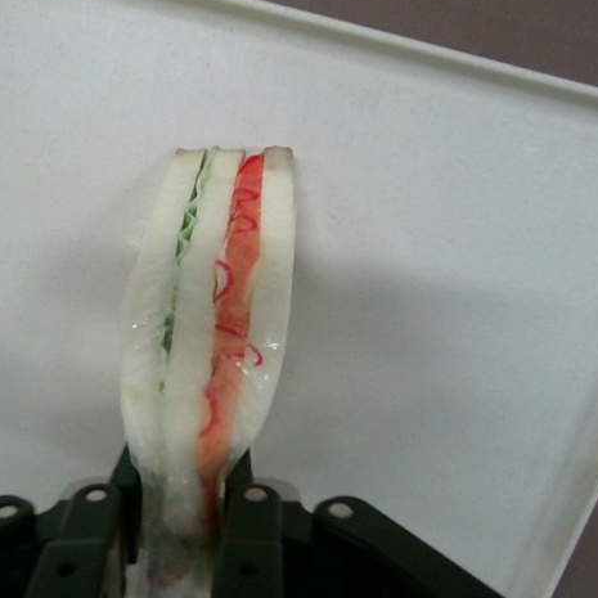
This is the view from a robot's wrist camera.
The gap between the jaw tips and the sandwich at <206, 336> is about 5.0 cm.
